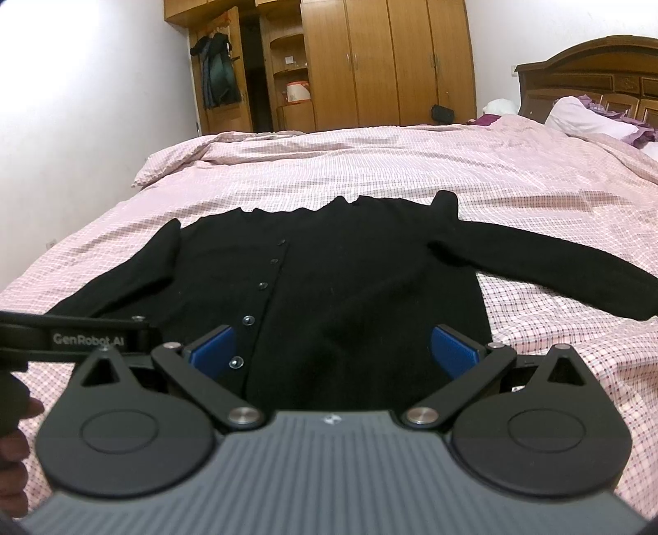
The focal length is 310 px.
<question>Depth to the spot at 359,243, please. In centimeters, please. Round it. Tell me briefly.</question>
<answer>The distance from the camera to the spot at 359,243 is 38 cm.</answer>
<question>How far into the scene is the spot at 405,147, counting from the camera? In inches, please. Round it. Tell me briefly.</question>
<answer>Seen from the camera, the spot at 405,147 lies at a depth of 40 in.</answer>
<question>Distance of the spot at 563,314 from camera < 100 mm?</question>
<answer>no</answer>
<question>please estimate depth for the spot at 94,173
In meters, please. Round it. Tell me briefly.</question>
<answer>Measured from the camera, the spot at 94,173 is 1.60 m away.</answer>
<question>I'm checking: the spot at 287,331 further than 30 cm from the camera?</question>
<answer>no</answer>
